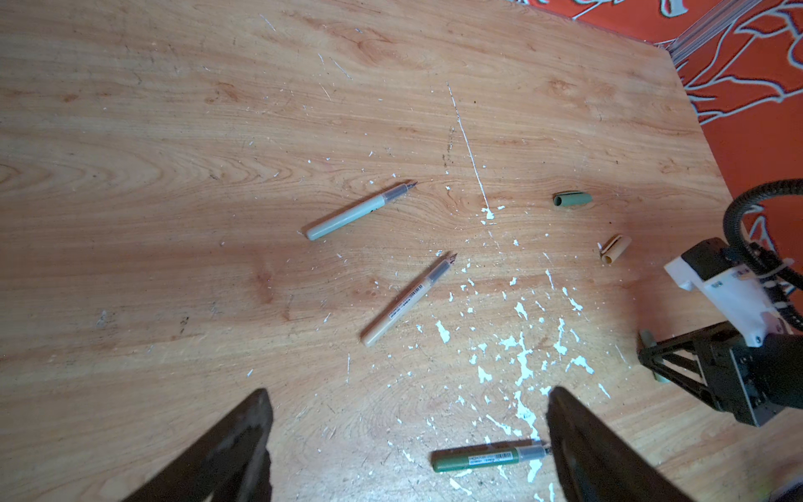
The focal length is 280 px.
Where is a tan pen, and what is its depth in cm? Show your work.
Pixel: (408, 300)
Endpoints: (363, 343), (455, 253)
Size in pixels = √((455 − 363)² + (343 − 253)²) = 129 px
Real size ≈ 12.4 cm
Distance = focal length × real size ÷ size in pixels = 280 × 12.4 ÷ 129 = 26.9 cm
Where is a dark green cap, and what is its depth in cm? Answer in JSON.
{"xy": [572, 200], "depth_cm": 37.3}
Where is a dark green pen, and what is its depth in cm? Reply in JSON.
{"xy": [482, 459], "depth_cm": 24.3}
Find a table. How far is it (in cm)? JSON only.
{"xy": [174, 174], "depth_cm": 24.0}
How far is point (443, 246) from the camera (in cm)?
30.3
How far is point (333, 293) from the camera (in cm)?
25.4
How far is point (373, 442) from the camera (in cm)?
23.0
